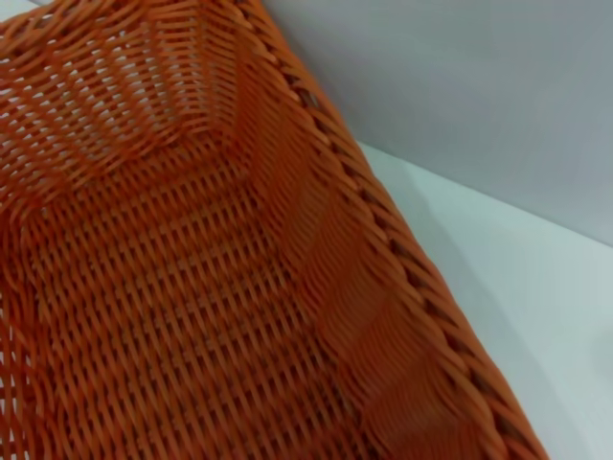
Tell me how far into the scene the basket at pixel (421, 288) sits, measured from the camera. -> around 0.190 m
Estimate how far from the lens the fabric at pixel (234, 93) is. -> no fabric in view
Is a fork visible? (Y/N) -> N
